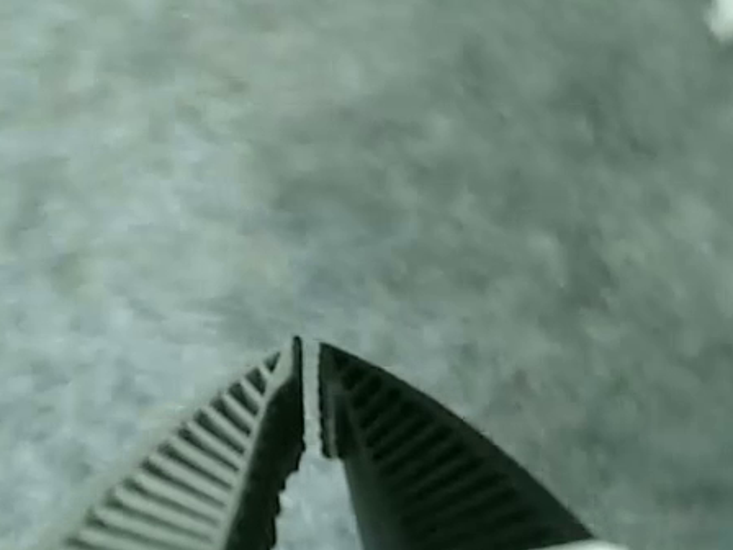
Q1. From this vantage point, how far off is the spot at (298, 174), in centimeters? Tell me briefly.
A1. The spot at (298, 174) lies at roughly 13.6 cm from the camera.

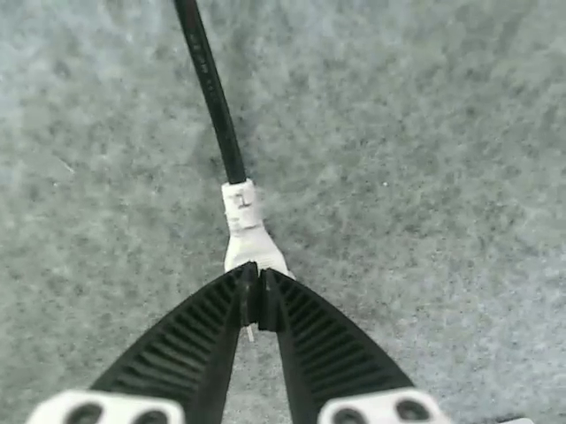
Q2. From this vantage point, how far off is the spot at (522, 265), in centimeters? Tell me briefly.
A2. The spot at (522, 265) lies at roughly 14.3 cm from the camera.

